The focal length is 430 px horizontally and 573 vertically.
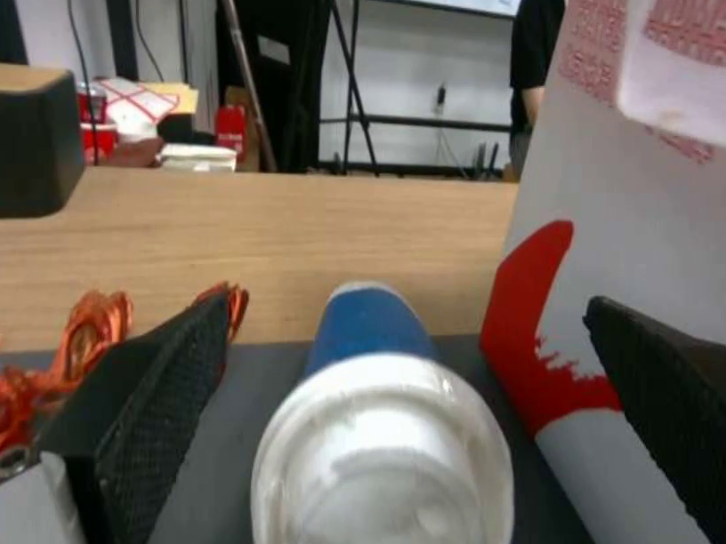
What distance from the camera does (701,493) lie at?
0.081 m

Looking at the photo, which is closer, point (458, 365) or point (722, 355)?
point (722, 355)

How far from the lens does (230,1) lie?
80.88 inches

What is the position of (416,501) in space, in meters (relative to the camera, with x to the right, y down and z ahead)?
(0.017, 0.054, 0.131)

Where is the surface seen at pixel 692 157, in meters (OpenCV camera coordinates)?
(0.106, -0.027, 0.135)

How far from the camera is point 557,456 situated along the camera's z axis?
0.206 metres

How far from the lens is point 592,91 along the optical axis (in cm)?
18.2

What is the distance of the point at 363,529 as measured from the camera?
0.133 m

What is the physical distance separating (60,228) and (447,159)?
250.8 centimetres

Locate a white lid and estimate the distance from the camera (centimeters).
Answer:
(382,463), 12.7 centimeters

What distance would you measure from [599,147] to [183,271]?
281mm

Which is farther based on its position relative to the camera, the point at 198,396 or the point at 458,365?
the point at 458,365

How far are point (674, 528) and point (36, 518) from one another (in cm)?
17.9

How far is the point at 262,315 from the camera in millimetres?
297

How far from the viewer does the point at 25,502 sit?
0.062 metres

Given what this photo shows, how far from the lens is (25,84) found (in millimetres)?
343

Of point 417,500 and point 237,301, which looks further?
point 237,301

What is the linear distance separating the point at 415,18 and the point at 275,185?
2130mm
